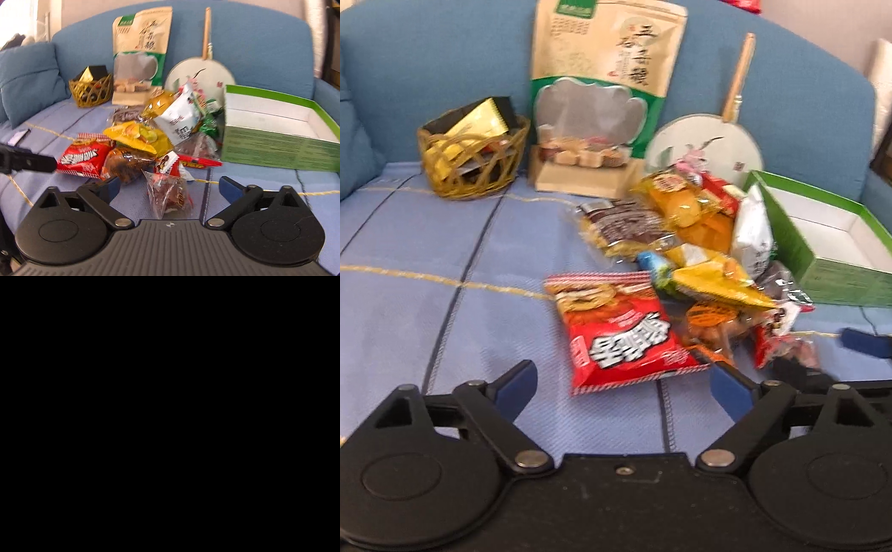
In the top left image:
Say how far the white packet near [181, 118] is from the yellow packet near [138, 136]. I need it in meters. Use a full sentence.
The direct distance between the white packet near [181, 118] and the yellow packet near [138, 136] works out to 0.069 meters.
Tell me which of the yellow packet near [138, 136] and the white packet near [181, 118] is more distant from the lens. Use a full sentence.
In terms of distance to the camera, between the yellow packet near [138, 136] and the white packet near [181, 118] the larger belongs to the white packet.
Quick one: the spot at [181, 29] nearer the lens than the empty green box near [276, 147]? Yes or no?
No.
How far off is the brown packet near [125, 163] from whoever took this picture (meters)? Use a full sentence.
The distance between the lens and the brown packet near [125, 163] is 0.182 meters.
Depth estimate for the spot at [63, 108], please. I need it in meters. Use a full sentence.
Looking through the camera, the spot at [63, 108] is about 0.437 meters away.
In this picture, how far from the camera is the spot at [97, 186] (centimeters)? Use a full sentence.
The distance between the lens and the spot at [97, 186] is 8.8 centimeters.
